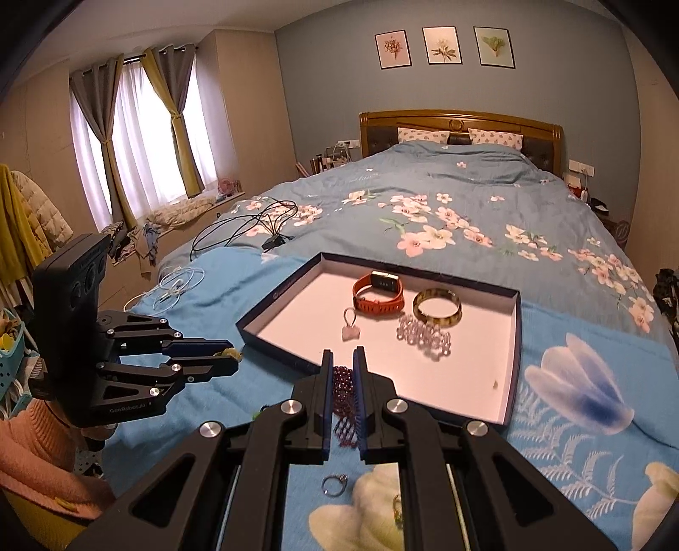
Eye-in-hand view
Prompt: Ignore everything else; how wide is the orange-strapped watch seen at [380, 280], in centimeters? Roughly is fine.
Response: 7 cm

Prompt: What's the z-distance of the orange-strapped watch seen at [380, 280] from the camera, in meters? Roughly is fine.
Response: 0.35 m

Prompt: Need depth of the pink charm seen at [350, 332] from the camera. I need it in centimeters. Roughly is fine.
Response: 30 cm

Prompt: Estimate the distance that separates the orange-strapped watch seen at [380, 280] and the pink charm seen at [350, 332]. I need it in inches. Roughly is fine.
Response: 4 in

